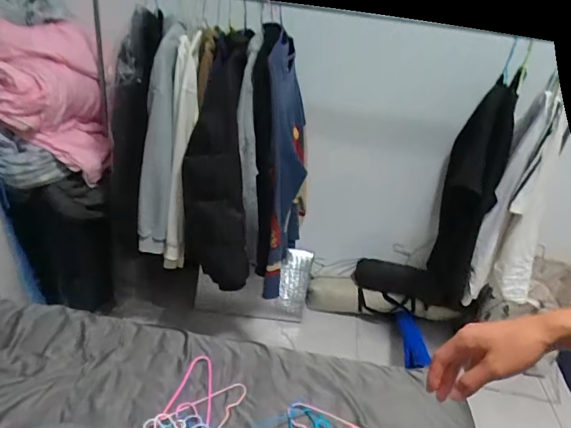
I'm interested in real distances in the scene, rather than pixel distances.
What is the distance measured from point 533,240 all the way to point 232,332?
4.020 ft

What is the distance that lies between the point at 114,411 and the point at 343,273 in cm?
137.4

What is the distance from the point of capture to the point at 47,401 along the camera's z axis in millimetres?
1065

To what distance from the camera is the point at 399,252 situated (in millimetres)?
2272

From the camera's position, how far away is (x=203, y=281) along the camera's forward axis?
6.082 feet

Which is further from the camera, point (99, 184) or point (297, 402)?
point (99, 184)

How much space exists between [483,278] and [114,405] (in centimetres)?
123.4

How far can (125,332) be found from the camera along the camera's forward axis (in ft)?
4.24

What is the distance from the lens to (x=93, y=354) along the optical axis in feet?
4.08

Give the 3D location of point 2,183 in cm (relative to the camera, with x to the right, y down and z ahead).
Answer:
(-97.6, -10.4, 153.1)

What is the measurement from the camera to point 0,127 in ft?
4.82

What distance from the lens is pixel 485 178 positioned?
4.501 ft

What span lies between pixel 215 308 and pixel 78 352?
0.88 metres

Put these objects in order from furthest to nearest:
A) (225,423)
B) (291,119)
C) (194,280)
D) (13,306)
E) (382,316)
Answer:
(382,316)
(194,280)
(291,119)
(13,306)
(225,423)

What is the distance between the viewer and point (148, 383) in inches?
44.91

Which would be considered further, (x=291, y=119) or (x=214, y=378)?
(x=291, y=119)

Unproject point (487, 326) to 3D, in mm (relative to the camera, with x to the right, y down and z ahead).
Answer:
(238, 132, 523)

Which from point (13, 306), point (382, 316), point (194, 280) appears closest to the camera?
point (13, 306)

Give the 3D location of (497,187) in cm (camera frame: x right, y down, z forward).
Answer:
(65.9, -8.1, 138.0)

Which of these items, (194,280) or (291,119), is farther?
(194,280)

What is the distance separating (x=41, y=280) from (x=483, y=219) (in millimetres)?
1611

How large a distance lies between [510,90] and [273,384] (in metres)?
1.11

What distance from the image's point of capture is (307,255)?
203.5cm
